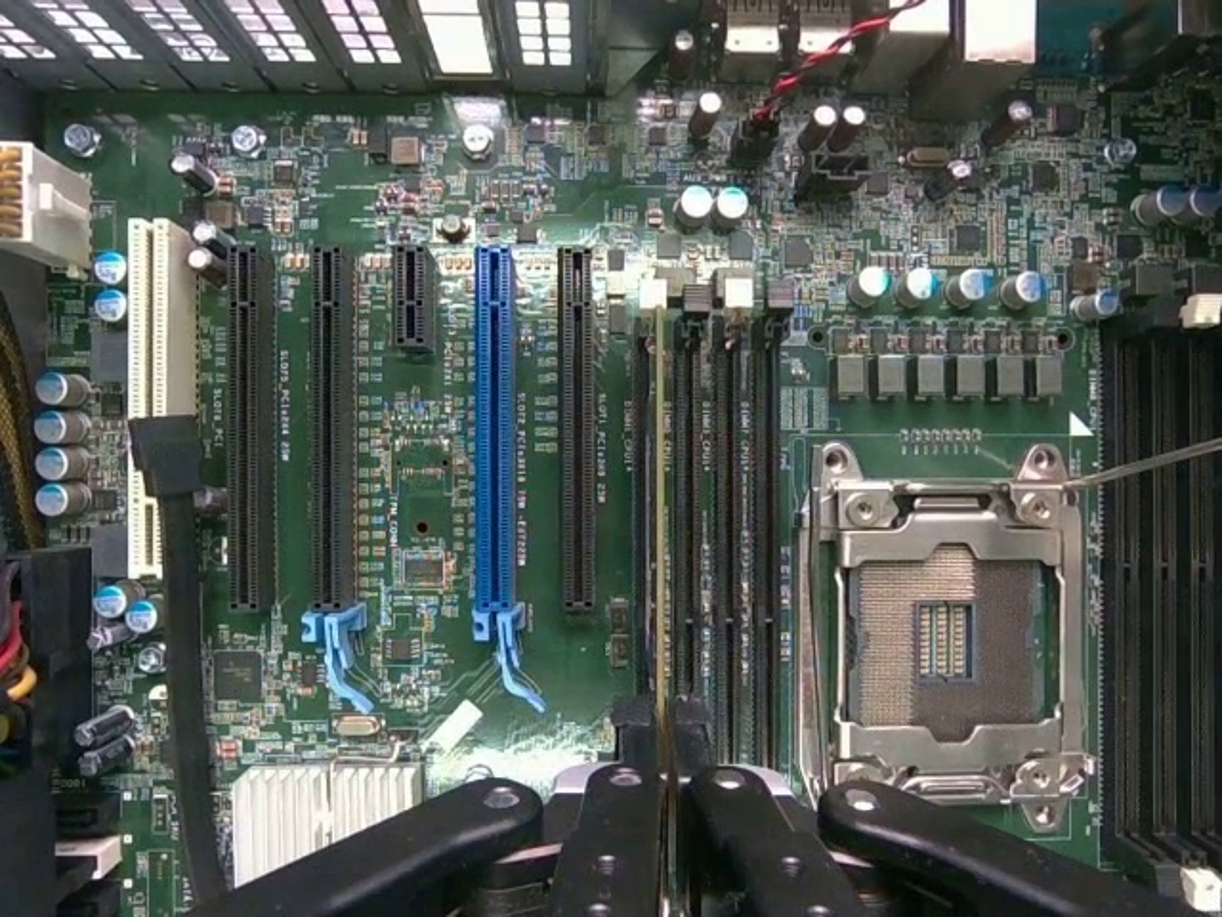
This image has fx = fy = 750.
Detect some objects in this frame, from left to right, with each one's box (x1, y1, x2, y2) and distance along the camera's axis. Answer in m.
1. white power connector: [0, 141, 92, 277], 0.173 m
2. green motherboard: [48, 80, 1214, 917], 0.189 m
3. white expansion slot: [128, 218, 197, 579], 0.180 m
4. black flat cable: [130, 416, 227, 902], 0.173 m
5. black expansion slot: [225, 243, 279, 611], 0.189 m
6. silver heatsink: [231, 764, 424, 886], 0.184 m
7. black expansion slot: [309, 246, 355, 609], 0.190 m
8. black expansion slot: [391, 243, 437, 353], 0.189 m
9. blue expansion slot: [474, 246, 544, 713], 0.184 m
10. black expansion slot: [558, 246, 598, 613], 0.192 m
11. black memory slot: [630, 319, 653, 695], 0.195 m
12. black expansion slot: [670, 285, 712, 693], 0.195 m
13. black expansion slot: [710, 317, 750, 760], 0.194 m
14. black memory slot: [752, 317, 785, 768], 0.196 m
15. metal CPU socket: [798, 443, 1094, 831], 0.197 m
16. white power connector: [1180, 294, 1222, 329], 0.182 m

